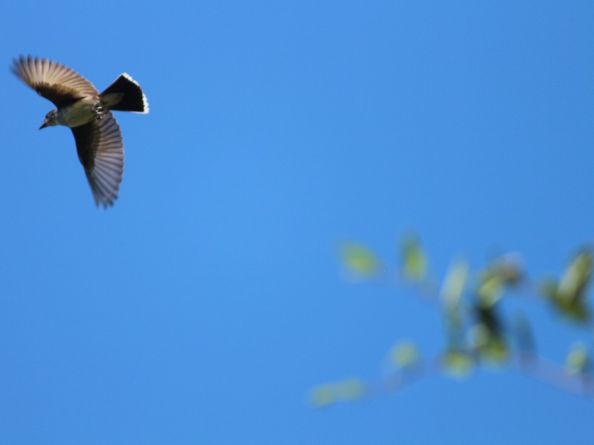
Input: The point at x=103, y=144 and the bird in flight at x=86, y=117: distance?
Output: 10 cm
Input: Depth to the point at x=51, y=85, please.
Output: 200 cm
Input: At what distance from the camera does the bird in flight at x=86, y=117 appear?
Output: 204 cm
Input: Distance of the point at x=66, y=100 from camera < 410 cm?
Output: yep
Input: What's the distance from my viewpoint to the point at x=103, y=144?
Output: 213 cm
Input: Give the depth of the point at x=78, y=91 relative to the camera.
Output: 201 cm
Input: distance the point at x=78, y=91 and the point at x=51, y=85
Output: 5 cm
